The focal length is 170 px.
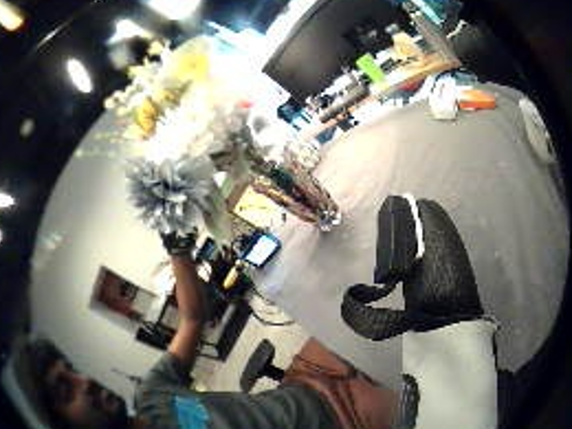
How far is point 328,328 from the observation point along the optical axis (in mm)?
275

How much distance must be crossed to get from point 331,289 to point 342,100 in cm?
75.1

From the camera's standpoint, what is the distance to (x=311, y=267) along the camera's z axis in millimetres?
426

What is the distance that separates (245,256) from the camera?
1.936 feet

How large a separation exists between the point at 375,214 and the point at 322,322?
0.260 m

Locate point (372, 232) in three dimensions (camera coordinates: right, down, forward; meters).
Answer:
(0.185, 0.033, 0.341)

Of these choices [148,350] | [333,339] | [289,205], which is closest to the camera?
[333,339]

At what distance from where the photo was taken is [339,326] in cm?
26.2

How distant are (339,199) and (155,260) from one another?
2884 millimetres

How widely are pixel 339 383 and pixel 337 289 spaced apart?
348 millimetres

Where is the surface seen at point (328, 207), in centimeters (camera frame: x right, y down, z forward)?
(11.0, -1.9, 43.3)

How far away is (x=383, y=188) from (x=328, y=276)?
0.250 metres

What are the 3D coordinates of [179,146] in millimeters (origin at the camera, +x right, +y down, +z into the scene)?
(-103, -72, 146)

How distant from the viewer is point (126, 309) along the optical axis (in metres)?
1.764

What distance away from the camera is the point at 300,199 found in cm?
39.4

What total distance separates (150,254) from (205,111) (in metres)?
2.944

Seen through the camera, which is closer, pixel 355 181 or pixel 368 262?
pixel 368 262

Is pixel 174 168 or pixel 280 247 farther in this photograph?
pixel 280 247

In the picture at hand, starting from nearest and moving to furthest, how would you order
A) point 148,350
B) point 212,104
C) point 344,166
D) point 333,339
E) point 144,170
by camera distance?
point 144,170 → point 212,104 → point 333,339 → point 344,166 → point 148,350

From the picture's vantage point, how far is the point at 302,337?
48.38 inches

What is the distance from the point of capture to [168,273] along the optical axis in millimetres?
1585

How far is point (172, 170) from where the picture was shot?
12.2cm
